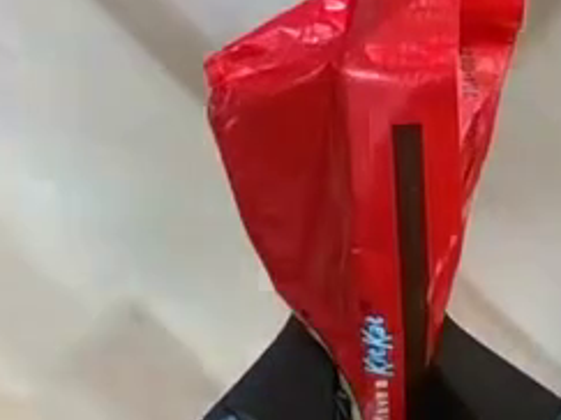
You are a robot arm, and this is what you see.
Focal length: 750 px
Input: Tell me how far into the scene the wrapper near 370,416 sits, measured from the camera. Answer in a sentence.
Output: From where the picture was taken, the wrapper near 370,416 is about 3.2 in away.
Input: Which has the larger depth value, pixel 315,324 or pixel 181,107? Answer in a sentence.
Output: Ranking pixel 315,324 and pixel 181,107 by depth, the farther comes out as pixel 181,107.
Input: From the camera, how far is the red candy near 370,135? Answer in a sentence.
Output: The red candy near 370,135 appears at a camera distance of 2.9 in.
Input: camera to pixel 123,153 longer than camera to pixel 324,132? Answer yes or no.
Output: yes
